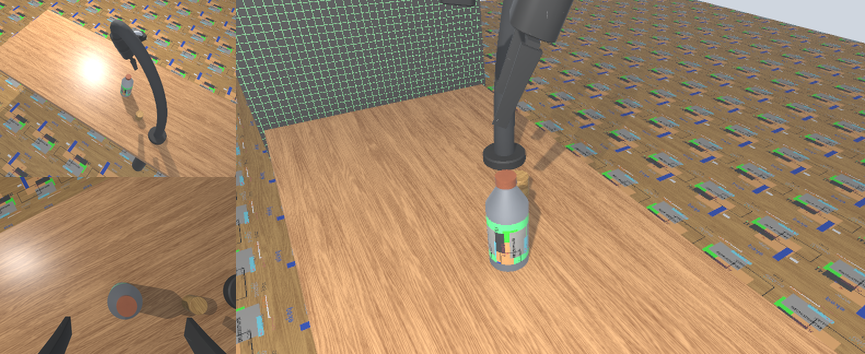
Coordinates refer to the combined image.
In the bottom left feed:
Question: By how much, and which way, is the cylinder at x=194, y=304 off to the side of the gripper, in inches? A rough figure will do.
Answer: 6 in to the right

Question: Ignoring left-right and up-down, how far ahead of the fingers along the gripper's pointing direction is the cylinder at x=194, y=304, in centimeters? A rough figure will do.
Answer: 19 cm

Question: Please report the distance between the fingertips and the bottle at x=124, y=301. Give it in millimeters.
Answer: 104 mm

